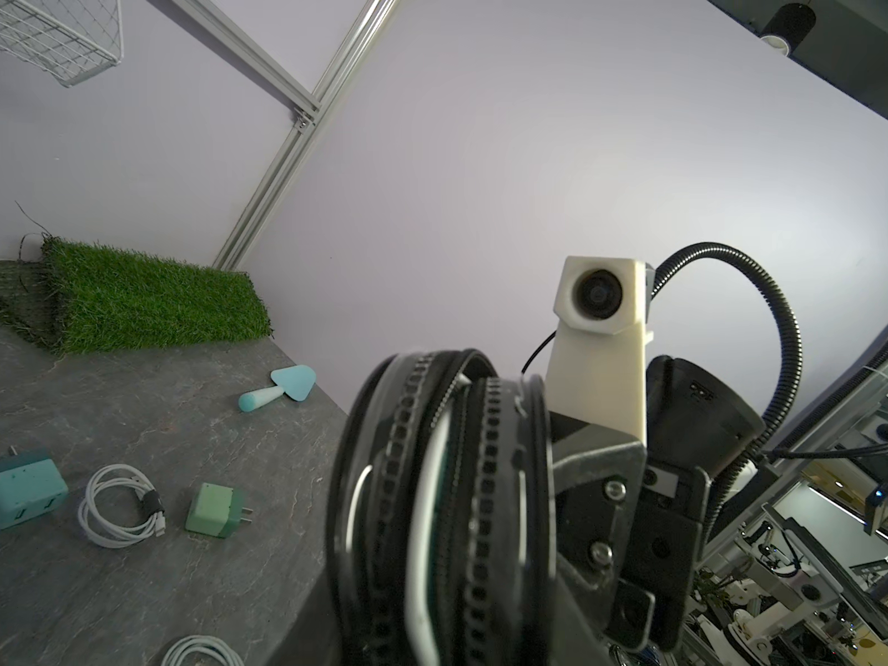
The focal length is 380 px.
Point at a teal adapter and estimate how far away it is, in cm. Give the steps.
Location: (18, 484)
Opposite edges: (6, 457), (30, 518)
Span in the image = √((30 - 6)² + (518 - 457)²) = 66 px
True span ≈ 5.0 cm
Depth = focal length × true span / span in the image = 380 × 5.0 / 66 = 28.8 cm
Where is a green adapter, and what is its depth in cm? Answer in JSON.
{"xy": [217, 507], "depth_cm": 38.9}
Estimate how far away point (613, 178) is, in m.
0.670
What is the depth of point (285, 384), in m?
0.661
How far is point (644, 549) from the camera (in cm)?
12.3
